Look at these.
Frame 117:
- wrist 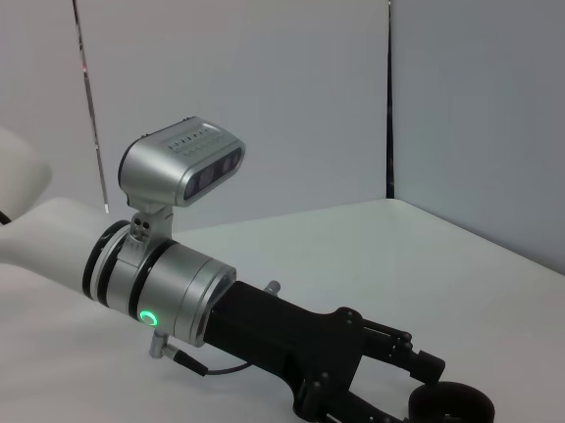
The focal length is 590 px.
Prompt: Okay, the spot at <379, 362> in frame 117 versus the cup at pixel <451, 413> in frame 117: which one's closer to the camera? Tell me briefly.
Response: The cup at pixel <451, 413> in frame 117 is the nearer one.

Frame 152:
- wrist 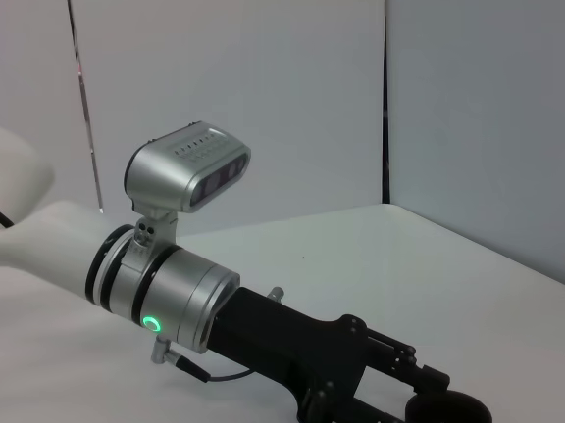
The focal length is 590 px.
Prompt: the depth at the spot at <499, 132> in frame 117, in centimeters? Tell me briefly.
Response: The depth is 66.8cm.

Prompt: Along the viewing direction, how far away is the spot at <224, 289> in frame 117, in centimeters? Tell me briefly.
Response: 37.9cm or so.

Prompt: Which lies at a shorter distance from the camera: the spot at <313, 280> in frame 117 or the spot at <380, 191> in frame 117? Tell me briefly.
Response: Closer: the spot at <313, 280> in frame 117

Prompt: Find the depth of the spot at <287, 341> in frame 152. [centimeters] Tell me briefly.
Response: It's about 35.9cm away.

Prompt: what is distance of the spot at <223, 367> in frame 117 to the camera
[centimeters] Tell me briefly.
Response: Looks like 47.6cm.

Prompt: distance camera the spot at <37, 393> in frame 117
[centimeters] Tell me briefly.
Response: It's 45.7cm away.

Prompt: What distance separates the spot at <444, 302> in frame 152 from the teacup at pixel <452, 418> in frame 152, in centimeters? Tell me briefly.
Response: roughly 21.7cm

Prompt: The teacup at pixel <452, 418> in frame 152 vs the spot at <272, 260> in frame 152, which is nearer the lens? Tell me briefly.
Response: The teacup at pixel <452, 418> in frame 152 is the nearer one.

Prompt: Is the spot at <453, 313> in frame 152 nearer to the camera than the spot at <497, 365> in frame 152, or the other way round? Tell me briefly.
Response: The spot at <497, 365> in frame 152 is nearer.

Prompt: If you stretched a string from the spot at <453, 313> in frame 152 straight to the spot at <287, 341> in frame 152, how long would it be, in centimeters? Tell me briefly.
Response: Around 24.8cm.

